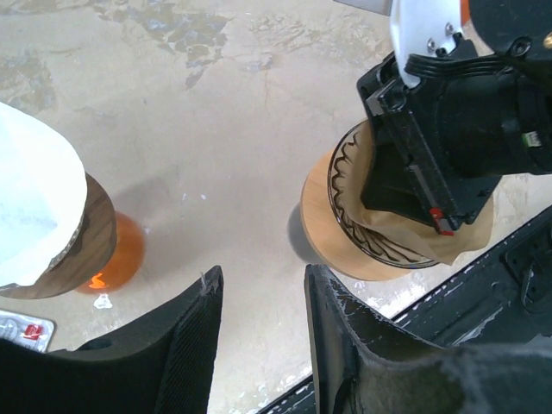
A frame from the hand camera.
> How far from the camera would you say the spot at pixel 410,87 is?
0.175 m
> the spot at pixel 276,134 further than 0.3 m from cam
Yes or no?
yes
> Depth comparison between the spot at pixel 37,305 and the spot at pixel 216,87: which is farther?
the spot at pixel 216,87
> What is the distance between the spot at pixel 276,134 and the spot at pixel 395,297, measured point to point?
0.245 m
> The spot at pixel 311,253 from the spot at pixel 37,305, distance?
0.290 m
> Tell me how far into the scene the spot at pixel 53,17 sits, measured from the camera.
0.459 m
> At what distance from the camera does the spot at pixel 311,253 appear?
0.431 m
